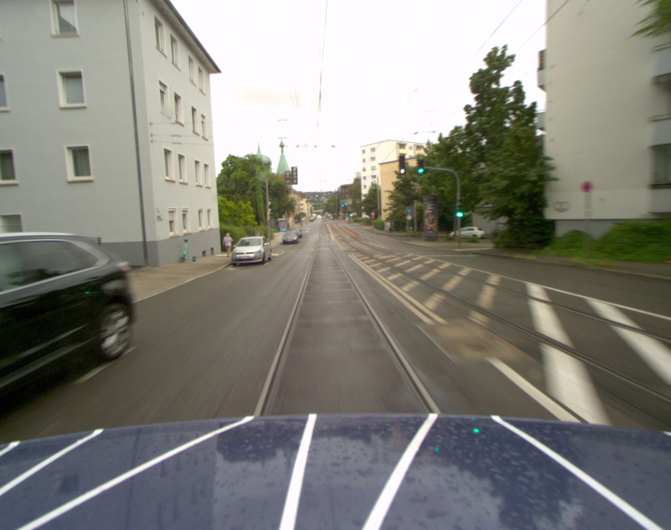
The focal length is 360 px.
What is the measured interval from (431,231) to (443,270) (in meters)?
25.8

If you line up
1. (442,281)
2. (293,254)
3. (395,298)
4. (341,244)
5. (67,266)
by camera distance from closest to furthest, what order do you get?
(67,266) → (395,298) → (442,281) → (293,254) → (341,244)

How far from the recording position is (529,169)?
18724 mm

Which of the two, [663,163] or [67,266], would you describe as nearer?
[67,266]

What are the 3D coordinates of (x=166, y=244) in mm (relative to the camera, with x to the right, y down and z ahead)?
(-8312, -1021, 16780)

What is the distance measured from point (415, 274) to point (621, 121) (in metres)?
12.9

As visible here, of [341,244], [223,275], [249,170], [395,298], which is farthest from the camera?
[249,170]

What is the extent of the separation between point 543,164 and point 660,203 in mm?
4978

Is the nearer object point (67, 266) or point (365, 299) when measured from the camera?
point (67, 266)

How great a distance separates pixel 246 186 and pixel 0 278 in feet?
248

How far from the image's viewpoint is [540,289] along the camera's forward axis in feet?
30.4

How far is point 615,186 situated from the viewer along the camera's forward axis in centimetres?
1716

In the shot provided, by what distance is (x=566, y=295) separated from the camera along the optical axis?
8.51 metres

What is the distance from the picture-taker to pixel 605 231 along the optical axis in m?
17.8

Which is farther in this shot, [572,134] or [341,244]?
[341,244]

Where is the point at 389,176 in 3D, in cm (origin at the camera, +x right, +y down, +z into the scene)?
(979, -1688, 6725)

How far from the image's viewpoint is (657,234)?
13.8 meters

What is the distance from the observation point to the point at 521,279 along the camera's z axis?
1110 centimetres

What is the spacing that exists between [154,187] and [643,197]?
22012mm

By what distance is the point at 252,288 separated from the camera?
1104 cm

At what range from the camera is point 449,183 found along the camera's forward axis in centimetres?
3549

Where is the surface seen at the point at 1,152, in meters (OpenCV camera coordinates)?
(-15.40, -5.16, 15.00)

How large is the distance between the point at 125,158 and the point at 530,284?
54.1 feet
